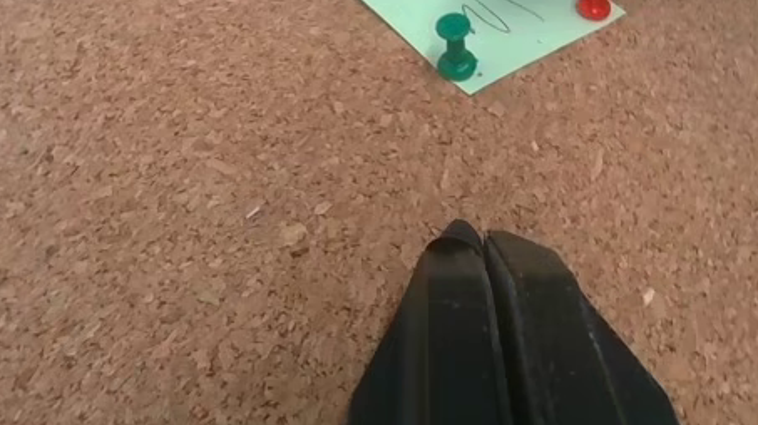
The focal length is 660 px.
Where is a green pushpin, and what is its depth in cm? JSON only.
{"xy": [455, 66], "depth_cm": 13.3}
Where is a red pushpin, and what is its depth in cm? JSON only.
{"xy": [593, 5], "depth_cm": 15.0}
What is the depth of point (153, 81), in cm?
12.6
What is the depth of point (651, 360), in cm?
9.9
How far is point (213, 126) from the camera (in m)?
0.121
